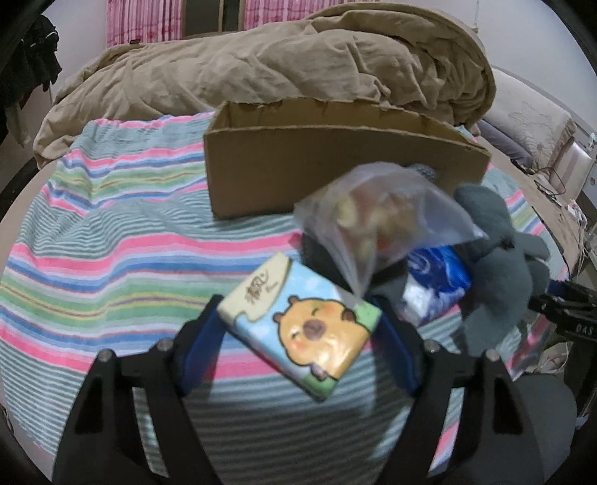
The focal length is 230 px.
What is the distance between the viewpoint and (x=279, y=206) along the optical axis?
0.528 feet

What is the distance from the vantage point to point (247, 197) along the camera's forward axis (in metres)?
0.15

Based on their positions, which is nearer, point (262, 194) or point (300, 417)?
point (300, 417)

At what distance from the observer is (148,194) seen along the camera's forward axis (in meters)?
0.21

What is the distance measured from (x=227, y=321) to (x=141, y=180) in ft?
0.71

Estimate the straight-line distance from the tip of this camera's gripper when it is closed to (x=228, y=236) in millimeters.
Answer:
64

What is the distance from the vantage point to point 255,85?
1.060 ft

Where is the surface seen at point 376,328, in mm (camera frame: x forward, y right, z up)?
(98, 38, -41)

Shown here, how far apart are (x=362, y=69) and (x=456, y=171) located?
32.7 centimetres

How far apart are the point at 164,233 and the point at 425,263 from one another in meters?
0.17

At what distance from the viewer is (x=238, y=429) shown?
0.240ft

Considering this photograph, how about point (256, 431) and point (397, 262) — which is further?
point (397, 262)

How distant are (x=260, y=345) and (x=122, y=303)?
0.09m

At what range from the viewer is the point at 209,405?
79 millimetres

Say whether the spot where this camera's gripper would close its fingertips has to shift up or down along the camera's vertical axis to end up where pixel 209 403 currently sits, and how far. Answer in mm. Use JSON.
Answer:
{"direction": "down", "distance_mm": 39}

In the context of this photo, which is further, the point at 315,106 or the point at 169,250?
the point at 315,106

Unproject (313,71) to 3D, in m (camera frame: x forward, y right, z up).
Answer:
(0.318, 0.030, 0.296)

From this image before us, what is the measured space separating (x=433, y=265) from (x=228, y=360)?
12.4cm

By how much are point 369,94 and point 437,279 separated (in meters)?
0.38

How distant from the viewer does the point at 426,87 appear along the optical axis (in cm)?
36.7

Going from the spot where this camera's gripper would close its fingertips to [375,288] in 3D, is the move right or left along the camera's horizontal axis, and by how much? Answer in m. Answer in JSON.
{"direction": "right", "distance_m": 0.040}

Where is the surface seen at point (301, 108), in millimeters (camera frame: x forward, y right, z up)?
(216, 5, 142)

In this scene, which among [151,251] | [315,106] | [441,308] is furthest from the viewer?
[315,106]

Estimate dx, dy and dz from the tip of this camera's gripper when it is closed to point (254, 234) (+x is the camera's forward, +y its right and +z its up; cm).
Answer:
(2.5, -2.9, 4.0)

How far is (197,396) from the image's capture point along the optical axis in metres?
0.08

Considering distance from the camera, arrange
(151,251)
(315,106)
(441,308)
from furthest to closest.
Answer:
(315,106) → (151,251) → (441,308)

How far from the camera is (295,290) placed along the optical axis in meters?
0.10
